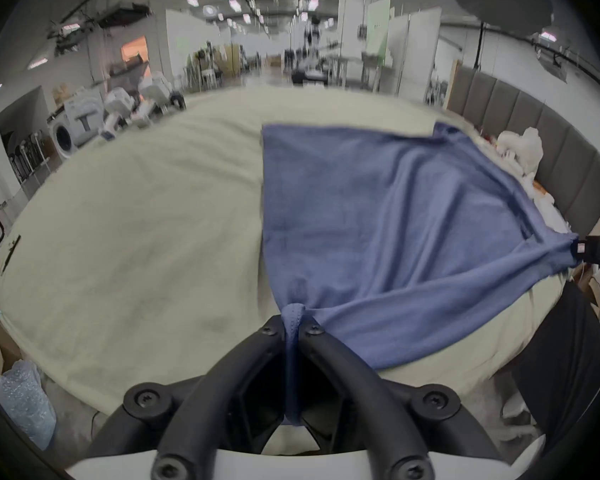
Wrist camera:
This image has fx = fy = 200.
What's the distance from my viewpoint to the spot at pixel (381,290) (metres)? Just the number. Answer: 0.151
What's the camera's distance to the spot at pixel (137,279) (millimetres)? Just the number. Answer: 145
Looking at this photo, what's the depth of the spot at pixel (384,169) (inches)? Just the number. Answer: 10.8
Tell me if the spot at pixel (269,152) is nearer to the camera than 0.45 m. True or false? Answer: True
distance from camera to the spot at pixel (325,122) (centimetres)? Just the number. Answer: 40.8
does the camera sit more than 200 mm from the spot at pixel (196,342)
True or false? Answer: False
